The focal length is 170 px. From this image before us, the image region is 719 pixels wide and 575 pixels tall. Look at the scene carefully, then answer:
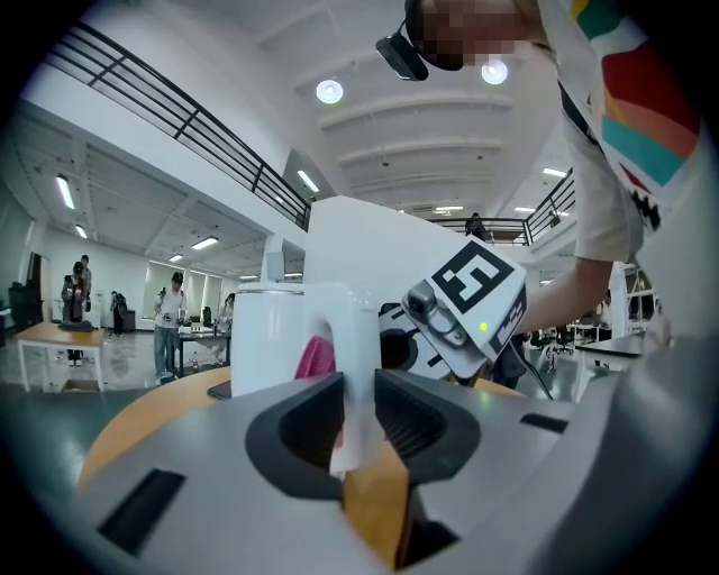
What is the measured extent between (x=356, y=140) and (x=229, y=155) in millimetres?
4255

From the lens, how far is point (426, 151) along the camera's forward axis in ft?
14.982

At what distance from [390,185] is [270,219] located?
5.536m

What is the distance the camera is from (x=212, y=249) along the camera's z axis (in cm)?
383.0

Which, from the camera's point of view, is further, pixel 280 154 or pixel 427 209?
pixel 427 209

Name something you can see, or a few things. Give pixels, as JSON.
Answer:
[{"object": "kettle handle", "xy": [347, 325]}]

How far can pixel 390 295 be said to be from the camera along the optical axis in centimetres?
305.4

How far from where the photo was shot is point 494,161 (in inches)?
164.83

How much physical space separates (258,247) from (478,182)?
8282mm

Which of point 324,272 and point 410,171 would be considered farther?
point 410,171

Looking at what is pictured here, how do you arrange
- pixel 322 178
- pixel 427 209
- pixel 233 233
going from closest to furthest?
pixel 233 233, pixel 322 178, pixel 427 209

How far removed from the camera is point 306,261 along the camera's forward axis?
371.8 cm

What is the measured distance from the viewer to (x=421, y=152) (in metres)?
4.638

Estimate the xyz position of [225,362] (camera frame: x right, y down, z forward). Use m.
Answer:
(-2.243, 1.255, 2.293)

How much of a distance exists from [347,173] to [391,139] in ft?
6.987

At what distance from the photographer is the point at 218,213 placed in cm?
237.2

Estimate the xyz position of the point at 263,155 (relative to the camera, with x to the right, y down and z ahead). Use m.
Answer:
(-1.955, -2.737, 2.696)

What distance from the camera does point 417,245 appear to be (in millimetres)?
3020
